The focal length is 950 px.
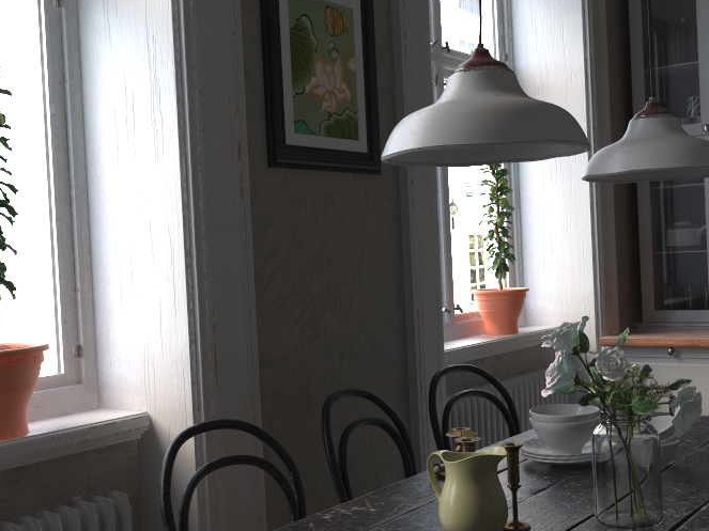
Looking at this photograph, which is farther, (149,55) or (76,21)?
(76,21)

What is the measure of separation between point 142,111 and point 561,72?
255 centimetres

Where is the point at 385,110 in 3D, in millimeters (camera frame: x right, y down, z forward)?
(102, -504, 3082)

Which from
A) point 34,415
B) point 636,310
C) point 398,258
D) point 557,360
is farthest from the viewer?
point 636,310

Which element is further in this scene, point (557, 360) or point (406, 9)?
point (406, 9)

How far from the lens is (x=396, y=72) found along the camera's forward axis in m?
3.12

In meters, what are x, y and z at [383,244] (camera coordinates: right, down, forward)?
(0.09, -0.07, 3.05)

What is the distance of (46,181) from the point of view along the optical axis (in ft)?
8.44

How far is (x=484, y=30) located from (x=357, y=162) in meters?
9.28

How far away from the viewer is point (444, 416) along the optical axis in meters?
2.90

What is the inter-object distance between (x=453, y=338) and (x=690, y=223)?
1.38 meters

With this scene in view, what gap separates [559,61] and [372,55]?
1720mm

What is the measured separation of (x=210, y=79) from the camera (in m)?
2.43

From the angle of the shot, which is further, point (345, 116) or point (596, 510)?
point (345, 116)

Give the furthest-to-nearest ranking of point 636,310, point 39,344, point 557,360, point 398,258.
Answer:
point 636,310
point 398,258
point 39,344
point 557,360

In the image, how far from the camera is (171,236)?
7.88 feet

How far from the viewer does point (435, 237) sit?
324 centimetres

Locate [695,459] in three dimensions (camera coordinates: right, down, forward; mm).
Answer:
(861, 491, 2348)

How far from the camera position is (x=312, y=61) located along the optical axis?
279 cm

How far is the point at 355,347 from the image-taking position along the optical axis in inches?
115

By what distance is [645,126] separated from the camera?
2.37 metres

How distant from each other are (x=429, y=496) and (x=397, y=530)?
27 centimetres

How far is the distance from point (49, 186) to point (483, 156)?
1274 millimetres
